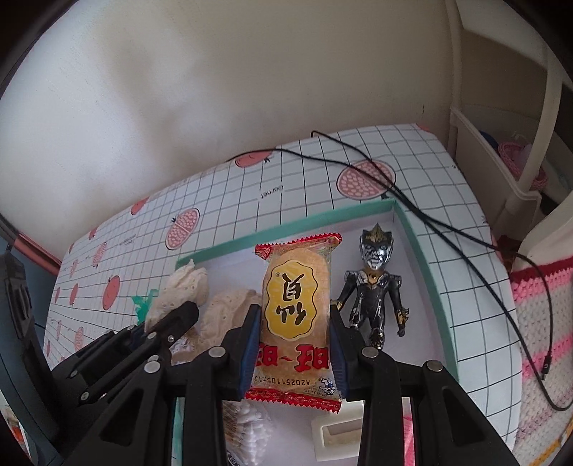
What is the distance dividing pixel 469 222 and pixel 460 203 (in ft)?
0.080

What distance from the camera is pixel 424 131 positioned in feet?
0.745

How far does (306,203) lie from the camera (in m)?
0.231

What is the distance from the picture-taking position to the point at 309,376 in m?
0.094

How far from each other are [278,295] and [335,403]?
0.064 metres

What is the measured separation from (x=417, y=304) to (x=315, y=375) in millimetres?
102

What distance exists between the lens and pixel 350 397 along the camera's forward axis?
0.064 metres

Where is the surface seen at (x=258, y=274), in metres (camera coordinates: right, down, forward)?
(-0.029, 0.021, 0.207)

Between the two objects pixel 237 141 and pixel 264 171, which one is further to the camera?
pixel 237 141

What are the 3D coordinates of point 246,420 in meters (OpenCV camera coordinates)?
(-0.030, 0.120, 0.121)

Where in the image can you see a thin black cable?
(430,218)

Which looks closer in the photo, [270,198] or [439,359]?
[439,359]

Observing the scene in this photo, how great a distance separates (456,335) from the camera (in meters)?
0.125

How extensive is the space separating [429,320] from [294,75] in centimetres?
36.0

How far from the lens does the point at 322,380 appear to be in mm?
93

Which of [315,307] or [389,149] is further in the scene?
[389,149]

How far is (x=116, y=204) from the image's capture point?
1.575ft

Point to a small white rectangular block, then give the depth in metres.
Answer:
(337, 430), 0.106 metres

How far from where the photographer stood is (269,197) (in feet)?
0.838
